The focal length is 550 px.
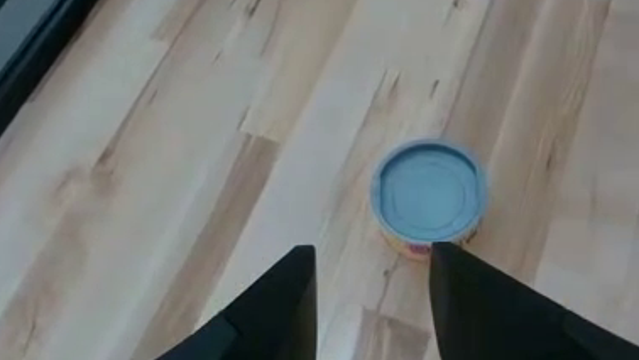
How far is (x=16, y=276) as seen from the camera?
14.66 inches

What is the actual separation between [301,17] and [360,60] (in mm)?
66

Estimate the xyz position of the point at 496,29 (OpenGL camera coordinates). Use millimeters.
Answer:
(125, 107, -386)

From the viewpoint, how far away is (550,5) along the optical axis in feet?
1.265

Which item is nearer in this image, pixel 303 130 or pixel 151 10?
pixel 303 130

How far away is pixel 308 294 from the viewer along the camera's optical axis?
0.284 ft

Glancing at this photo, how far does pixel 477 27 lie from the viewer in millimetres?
390

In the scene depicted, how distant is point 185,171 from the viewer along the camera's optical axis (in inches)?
15.09

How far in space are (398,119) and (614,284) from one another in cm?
16.3

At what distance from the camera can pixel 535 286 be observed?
30.4 centimetres

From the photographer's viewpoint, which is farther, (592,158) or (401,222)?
(592,158)

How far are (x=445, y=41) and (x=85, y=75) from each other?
0.940ft

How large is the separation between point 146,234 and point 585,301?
0.891 ft

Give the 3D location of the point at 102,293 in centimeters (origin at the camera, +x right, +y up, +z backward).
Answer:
(-14.0, -7.3, -35.4)

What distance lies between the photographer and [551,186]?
0.327 m

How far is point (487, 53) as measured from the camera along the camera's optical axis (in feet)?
1.243

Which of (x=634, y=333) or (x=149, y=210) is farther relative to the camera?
(x=149, y=210)

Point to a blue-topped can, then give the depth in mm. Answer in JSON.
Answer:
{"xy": [426, 191], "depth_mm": 312}
